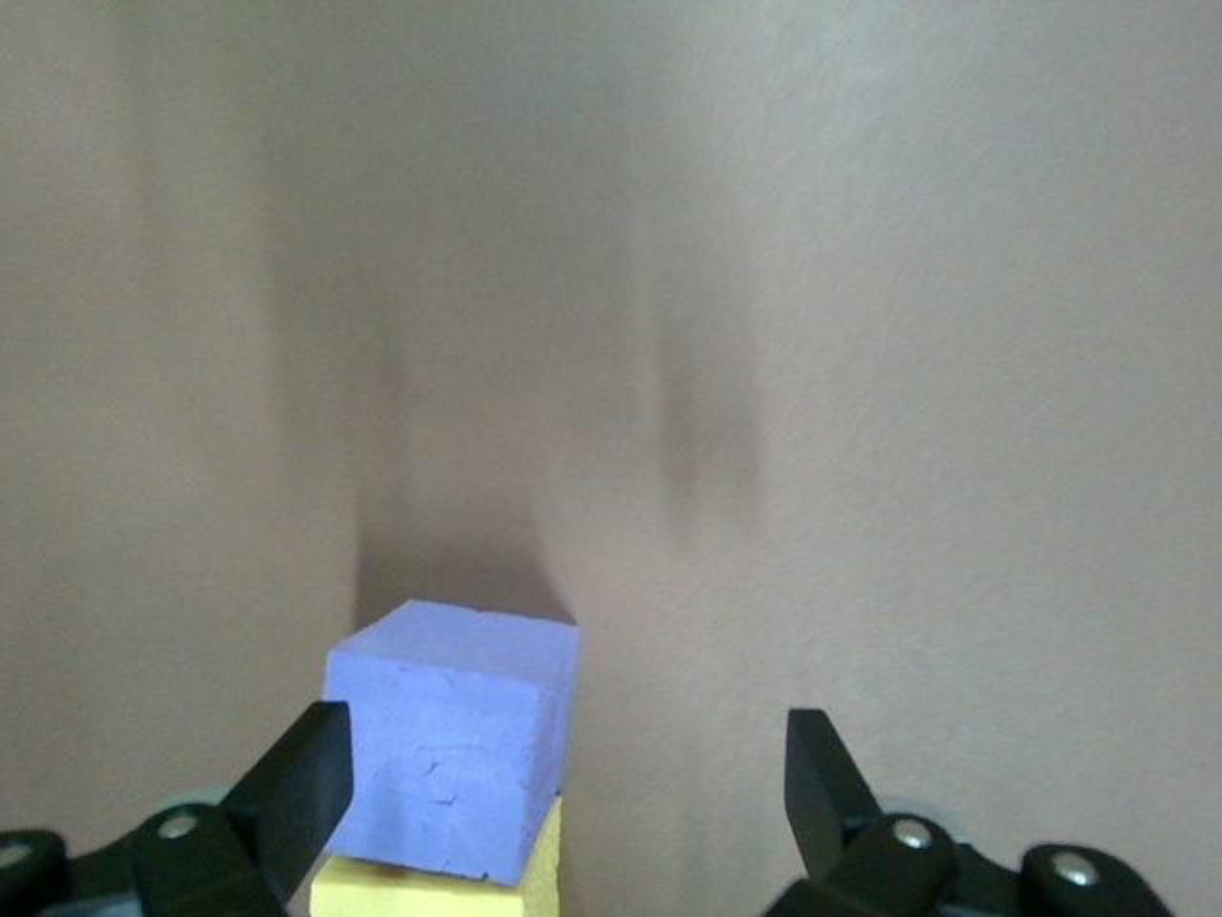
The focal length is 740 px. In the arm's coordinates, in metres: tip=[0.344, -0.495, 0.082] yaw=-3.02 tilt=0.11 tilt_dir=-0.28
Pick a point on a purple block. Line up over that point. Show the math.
Purple block: at (455, 734)
Spot straight below the gripper: (615, 636)
Offset right in the picture ≈ -0.037 m
Offset up in the picture ≈ -0.011 m
Picture right, in the arm's axes = (cos(yaw), sin(yaw)) = (cos(-3.02), sin(-3.02)) = (-0.993, -0.121)
Picture up, in the arm's axes = (-sin(yaw), cos(yaw)) = (0.121, -0.993)
Move = offset right · picture right + offset up · picture up = -0.037 · (-0.993, -0.121) + (-0.011) · (0.121, -0.993) = (0.035, 0.015) m
Goal = tip + move = (0.344, -0.495) + (0.035, 0.015) = (0.379, -0.480) m
Length of the move = √(0.035² + 0.015²) = 0.038 m
Lined up before moving (within 0.02 m)? 0.038 ≥ 0.02, so no
